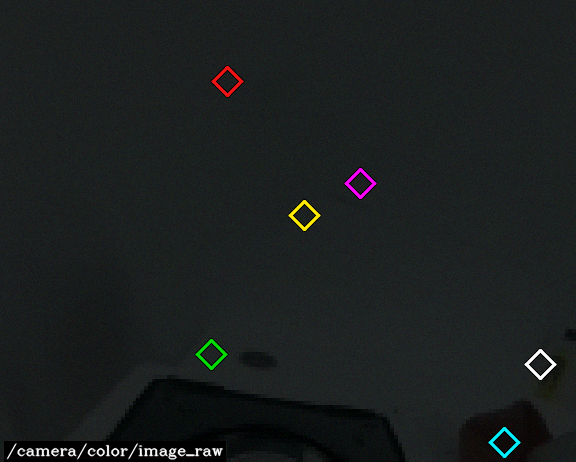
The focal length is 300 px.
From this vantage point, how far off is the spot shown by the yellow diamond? 61 cm.
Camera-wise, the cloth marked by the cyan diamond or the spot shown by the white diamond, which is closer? The cloth marked by the cyan diamond.
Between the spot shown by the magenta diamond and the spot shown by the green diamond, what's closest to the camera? The spot shown by the green diamond.
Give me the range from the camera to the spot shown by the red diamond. 62 cm.
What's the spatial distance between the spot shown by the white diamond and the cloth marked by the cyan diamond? 70 cm.
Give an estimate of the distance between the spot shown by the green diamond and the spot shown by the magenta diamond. 42 cm.
